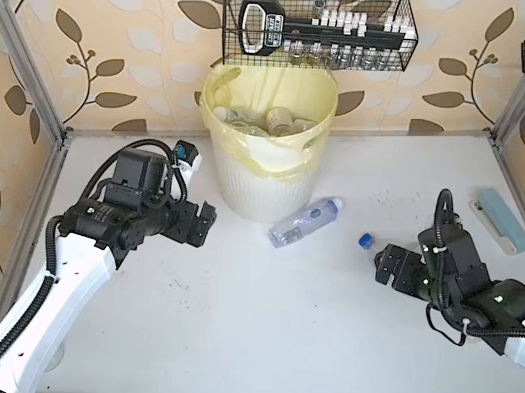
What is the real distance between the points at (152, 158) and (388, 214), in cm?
64.6
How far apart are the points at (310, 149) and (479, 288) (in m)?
0.361
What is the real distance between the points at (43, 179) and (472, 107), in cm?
112.2
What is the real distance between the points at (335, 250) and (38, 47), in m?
0.814
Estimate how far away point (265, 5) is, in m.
0.816
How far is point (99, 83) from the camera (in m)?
1.138
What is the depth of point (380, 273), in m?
0.751
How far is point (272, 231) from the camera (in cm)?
99.0
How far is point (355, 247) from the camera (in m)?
0.989
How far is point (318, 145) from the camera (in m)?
0.856
